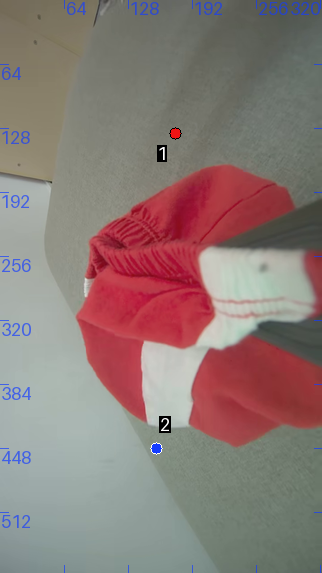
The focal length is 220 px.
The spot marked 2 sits 26.5cm from the camera.
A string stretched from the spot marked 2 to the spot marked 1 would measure 36.1cm.
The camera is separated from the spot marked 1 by 21.9cm.
